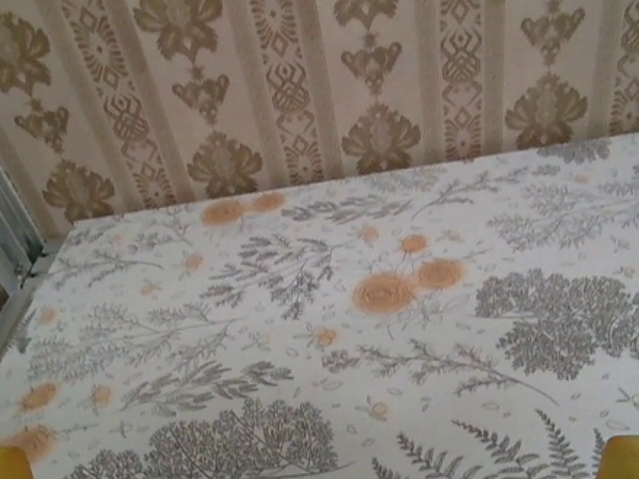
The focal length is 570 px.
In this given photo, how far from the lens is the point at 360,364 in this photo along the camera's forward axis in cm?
33.8

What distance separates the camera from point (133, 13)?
0.434 metres

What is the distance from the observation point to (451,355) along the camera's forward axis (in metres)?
0.331

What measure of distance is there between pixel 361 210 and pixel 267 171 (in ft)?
0.345

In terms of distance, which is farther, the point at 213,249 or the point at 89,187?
the point at 89,187

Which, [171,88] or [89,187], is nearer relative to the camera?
[171,88]

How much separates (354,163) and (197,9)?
0.183m

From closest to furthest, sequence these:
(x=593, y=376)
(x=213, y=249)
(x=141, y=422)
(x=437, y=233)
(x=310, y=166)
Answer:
(x=593, y=376)
(x=141, y=422)
(x=437, y=233)
(x=213, y=249)
(x=310, y=166)

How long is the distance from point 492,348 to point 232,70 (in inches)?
11.63

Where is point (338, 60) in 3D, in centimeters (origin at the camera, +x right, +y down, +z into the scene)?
(1.5, -14.3, 46.1)

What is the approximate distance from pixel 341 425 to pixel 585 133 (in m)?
0.356

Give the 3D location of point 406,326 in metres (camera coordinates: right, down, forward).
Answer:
(0.055, 0.055, 0.356)

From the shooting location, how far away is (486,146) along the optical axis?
0.510 meters

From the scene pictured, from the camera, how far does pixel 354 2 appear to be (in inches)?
17.13

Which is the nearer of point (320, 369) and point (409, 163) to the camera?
point (320, 369)

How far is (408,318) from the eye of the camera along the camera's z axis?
1.185 ft

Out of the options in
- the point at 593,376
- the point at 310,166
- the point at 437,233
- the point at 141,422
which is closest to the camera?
the point at 593,376

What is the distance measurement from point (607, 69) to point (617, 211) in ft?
0.446

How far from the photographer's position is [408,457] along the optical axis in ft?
0.930

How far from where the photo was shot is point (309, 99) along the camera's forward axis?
1.573ft

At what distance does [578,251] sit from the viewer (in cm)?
38.5

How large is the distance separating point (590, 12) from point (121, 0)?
35.8 centimetres

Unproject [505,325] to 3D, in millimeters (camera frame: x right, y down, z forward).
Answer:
(112, 52, 343)
